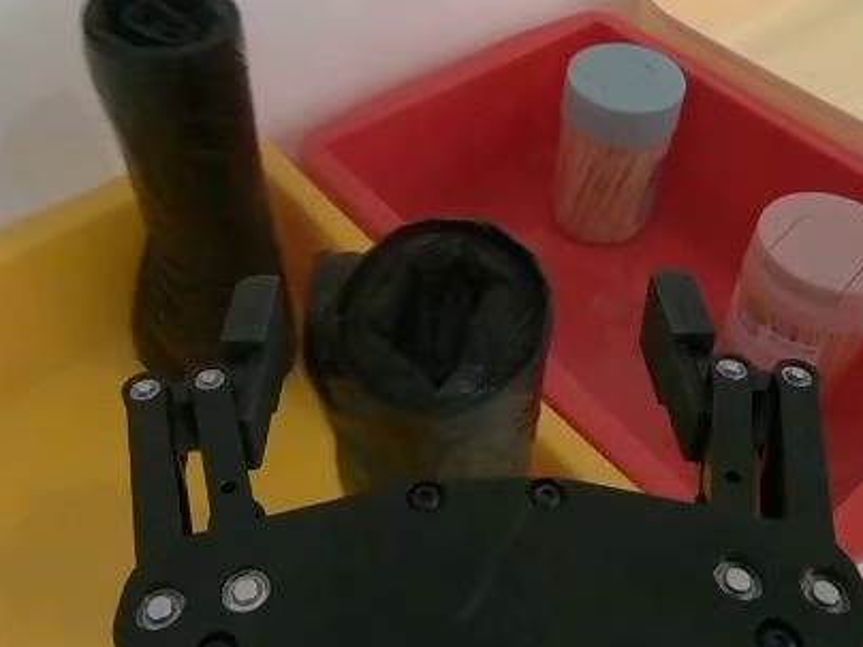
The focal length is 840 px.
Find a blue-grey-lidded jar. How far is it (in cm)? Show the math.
Pixel: (622, 88)
Edge pixels: (594, 243), (633, 46)
Size in pixels = √((633 − 594)² + (243 − 46)²) = 201 px
True size ≈ 9.2 cm
Depth = focal length × true size ÷ size in pixels = 840 × 9.2 ÷ 201 = 38.4 cm
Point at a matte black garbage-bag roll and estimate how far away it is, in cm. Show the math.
Pixel: (163, 30)
Edge pixels: (133, 181), (259, 159)
Size in pixels = √((259 − 133)² + (181 − 159)²) = 128 px
True size ≈ 3.9 cm
Depth = focal length × true size ÷ size in pixels = 840 × 3.9 ÷ 128 = 25.6 cm
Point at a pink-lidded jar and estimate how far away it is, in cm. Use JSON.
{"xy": [827, 263], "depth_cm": 28.1}
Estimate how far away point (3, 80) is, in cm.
26.6
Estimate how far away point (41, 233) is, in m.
0.300
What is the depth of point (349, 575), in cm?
11.6
